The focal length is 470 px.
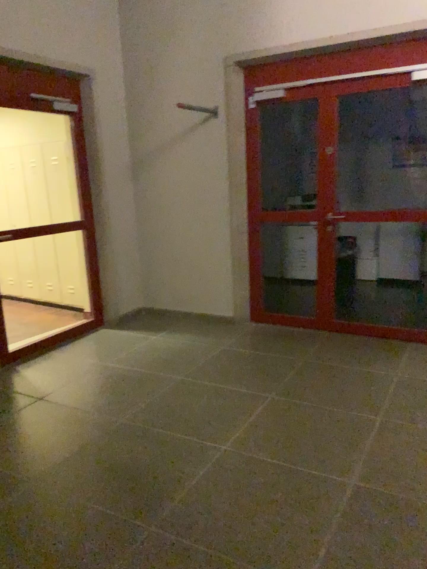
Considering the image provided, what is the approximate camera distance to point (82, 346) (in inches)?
167

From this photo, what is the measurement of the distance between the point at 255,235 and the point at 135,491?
115 inches

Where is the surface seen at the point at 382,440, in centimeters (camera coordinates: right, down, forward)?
(93, 88, 259)

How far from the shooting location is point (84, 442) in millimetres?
2699

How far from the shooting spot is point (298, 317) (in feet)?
15.0

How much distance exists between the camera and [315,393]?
3.16m

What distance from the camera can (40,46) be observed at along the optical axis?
408cm

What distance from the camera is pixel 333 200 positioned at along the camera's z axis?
430 centimetres

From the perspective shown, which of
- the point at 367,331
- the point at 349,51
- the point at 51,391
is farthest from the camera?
the point at 367,331

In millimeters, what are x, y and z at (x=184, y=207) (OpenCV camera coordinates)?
(-284, -727, 4820)

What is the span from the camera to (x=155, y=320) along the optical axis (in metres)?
4.92

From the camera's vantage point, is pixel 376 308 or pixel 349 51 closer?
pixel 349 51

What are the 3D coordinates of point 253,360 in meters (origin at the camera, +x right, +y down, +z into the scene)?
(0.33, 0.65, 3.77)

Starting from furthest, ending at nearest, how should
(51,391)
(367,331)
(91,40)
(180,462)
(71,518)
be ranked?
(91,40) > (367,331) > (51,391) > (180,462) > (71,518)

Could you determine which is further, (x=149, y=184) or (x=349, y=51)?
(x=149, y=184)

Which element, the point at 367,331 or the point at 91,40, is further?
the point at 91,40

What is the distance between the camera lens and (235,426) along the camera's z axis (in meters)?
2.80

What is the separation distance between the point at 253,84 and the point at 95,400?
302 cm

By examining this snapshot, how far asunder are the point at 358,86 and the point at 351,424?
270 cm

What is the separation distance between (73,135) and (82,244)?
106cm

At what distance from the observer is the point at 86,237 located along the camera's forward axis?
4.77m

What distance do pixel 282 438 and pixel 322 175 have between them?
2399 mm

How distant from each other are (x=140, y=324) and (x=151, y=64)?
2.58 m
